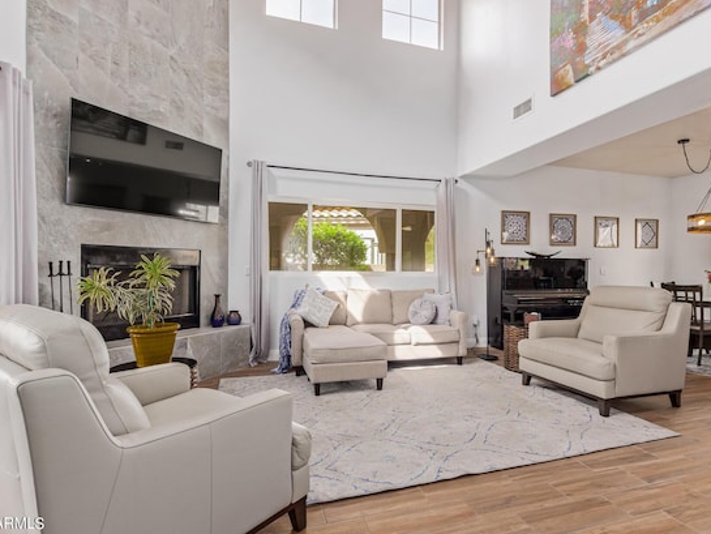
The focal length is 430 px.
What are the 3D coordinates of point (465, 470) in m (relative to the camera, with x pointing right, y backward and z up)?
(0.62, -2.38, -1.15)

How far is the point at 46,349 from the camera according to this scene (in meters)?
1.27

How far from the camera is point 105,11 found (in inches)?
161

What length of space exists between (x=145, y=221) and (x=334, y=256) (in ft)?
7.67

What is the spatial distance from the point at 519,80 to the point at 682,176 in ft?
15.4

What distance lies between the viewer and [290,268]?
5.62m

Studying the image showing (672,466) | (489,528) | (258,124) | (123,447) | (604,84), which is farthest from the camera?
(258,124)

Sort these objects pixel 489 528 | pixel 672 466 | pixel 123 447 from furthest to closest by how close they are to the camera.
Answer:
pixel 672 466 > pixel 489 528 > pixel 123 447

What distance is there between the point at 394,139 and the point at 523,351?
3406mm

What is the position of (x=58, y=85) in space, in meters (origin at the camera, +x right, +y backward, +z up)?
(-2.51, -3.71, 1.53)

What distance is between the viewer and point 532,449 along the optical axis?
2.65m

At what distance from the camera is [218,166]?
16.6ft

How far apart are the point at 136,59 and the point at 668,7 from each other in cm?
464

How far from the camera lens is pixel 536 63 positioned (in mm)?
4405

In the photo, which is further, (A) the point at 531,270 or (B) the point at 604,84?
(A) the point at 531,270

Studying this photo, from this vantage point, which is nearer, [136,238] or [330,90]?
[136,238]

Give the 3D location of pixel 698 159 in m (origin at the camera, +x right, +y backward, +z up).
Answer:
(5.17, -6.26, 1.61)

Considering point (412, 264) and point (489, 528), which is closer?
point (489, 528)

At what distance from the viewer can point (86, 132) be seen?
150 inches

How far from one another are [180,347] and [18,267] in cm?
167

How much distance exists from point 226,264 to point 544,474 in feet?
13.6

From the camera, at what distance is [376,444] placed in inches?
108

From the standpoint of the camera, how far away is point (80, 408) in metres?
1.20
